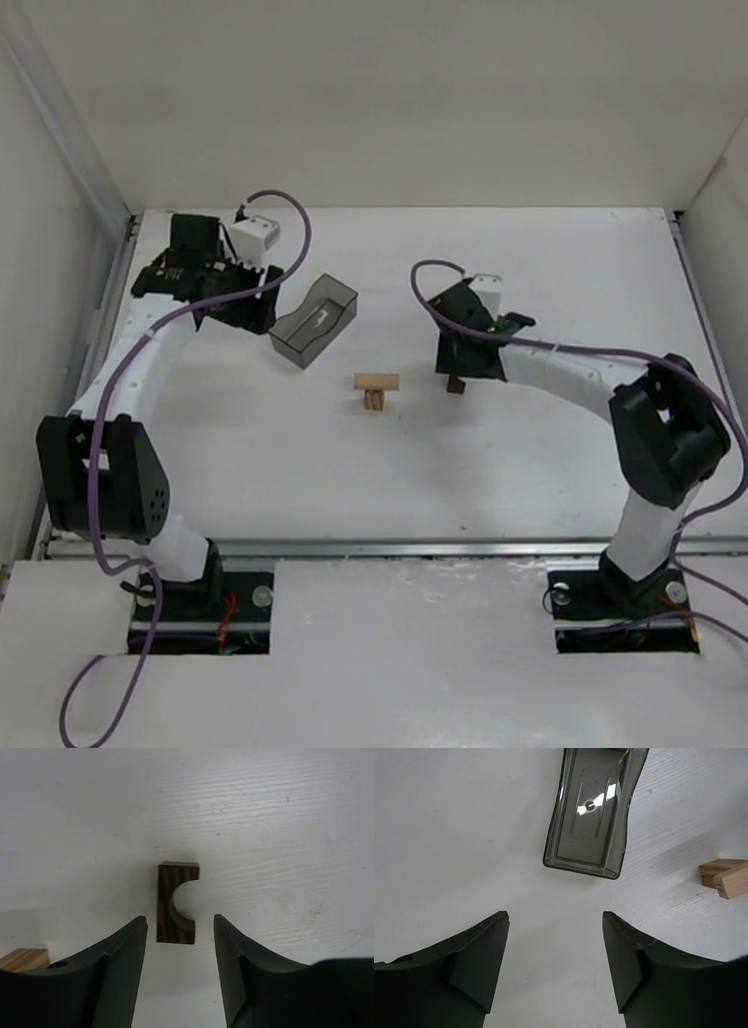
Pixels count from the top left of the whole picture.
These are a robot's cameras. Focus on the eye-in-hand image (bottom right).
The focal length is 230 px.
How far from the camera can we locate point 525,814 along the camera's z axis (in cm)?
28.4

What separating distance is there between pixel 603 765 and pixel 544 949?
0.246 metres

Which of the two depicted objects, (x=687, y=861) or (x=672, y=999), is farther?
(x=687, y=861)

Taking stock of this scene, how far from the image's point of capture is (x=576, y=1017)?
1.084ft

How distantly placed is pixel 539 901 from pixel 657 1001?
244mm

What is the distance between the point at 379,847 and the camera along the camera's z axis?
0.953 feet

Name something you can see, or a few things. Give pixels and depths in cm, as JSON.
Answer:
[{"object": "tan block", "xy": [733, 881], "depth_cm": 22.4}]

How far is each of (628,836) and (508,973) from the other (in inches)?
9.67

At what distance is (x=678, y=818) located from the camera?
0.285 meters

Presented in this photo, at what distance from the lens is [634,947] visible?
0.280 feet

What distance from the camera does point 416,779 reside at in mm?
277

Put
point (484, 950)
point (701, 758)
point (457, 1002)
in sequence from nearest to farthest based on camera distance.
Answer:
1. point (457, 1002)
2. point (484, 950)
3. point (701, 758)

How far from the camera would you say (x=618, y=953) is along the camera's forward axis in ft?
0.346

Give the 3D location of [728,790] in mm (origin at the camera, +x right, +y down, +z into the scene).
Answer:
(205, -125, 279)

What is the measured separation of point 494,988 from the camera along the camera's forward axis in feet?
0.398

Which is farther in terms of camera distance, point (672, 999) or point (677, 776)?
point (677, 776)

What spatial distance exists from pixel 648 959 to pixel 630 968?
0.019m

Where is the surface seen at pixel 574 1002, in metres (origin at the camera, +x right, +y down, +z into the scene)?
(0.016, 0.159, 0.326)
